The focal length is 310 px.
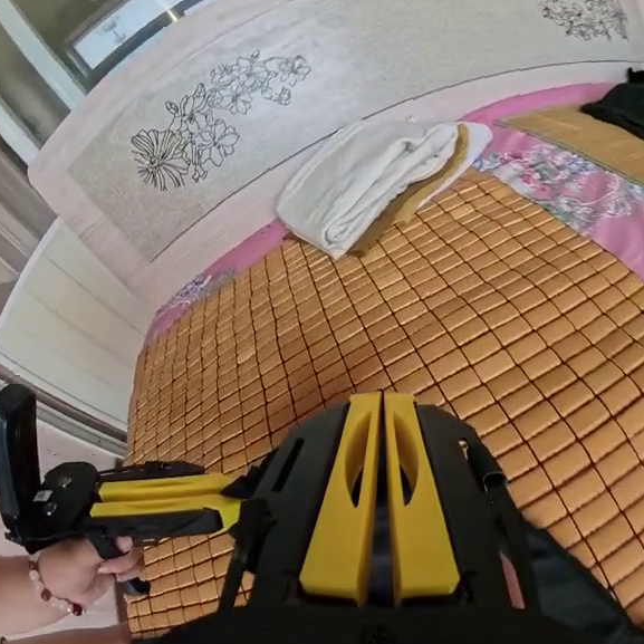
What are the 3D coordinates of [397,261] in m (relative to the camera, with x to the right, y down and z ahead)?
(0.106, -0.090, 0.445)

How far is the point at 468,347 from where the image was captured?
11.92 inches

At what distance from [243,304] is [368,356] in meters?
0.31

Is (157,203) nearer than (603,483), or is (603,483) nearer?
(603,483)

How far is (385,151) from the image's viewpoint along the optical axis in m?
0.46

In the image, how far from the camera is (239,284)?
0.65m

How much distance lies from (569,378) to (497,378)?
0.07 meters

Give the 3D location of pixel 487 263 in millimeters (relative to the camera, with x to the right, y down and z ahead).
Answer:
(207, -83, 369)

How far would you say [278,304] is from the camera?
1.735ft

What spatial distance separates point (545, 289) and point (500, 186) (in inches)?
9.98

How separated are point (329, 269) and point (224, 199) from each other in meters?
0.38

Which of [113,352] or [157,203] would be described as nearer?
[157,203]

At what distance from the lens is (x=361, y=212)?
0.48 meters

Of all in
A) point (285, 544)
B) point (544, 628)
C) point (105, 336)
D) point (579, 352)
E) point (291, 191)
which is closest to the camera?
point (544, 628)

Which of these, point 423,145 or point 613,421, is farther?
point 423,145

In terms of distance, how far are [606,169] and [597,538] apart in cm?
59.0

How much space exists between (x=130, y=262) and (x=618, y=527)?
39.85 inches

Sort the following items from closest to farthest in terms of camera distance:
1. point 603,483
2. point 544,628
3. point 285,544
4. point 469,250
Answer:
point 544,628
point 285,544
point 603,483
point 469,250

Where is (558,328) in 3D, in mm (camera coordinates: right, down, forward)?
(242, -5, 266)

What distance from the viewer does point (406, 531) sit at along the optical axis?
2.24 inches

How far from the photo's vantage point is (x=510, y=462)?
0.21 m

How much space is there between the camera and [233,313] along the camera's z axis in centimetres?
58.7

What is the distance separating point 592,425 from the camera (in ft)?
0.63
